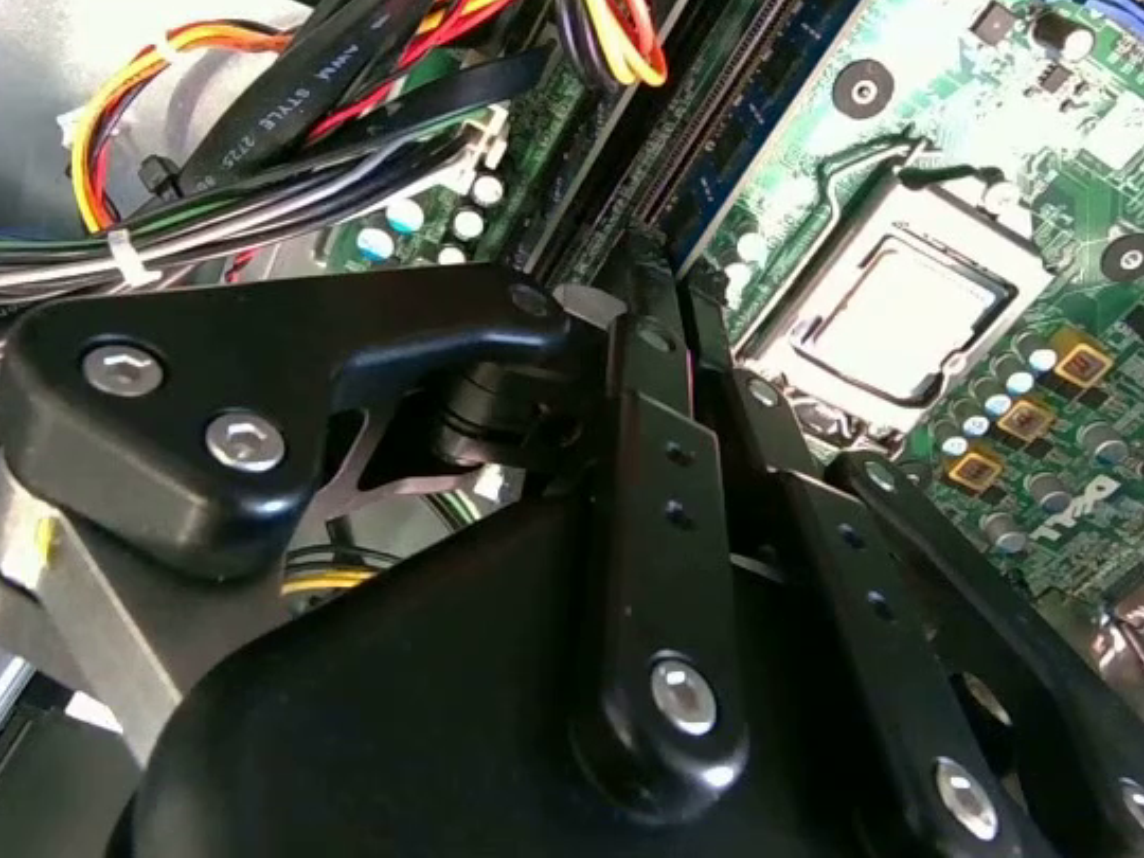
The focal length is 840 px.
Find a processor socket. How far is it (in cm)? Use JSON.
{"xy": [924, 280], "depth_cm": 18.2}
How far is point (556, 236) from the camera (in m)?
0.171
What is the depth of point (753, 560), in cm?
9.4
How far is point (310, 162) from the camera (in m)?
0.116
